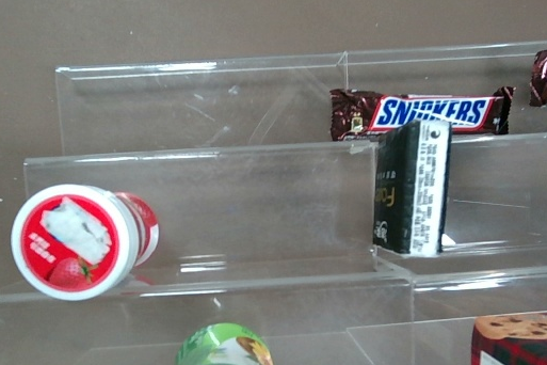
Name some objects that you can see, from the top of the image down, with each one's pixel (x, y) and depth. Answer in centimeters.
brown Snickers bar: [356, 114]; 32.1 cm
small black box: [412, 179]; 22.4 cm
red white plastic bottle: [73, 242]; 18.9 cm

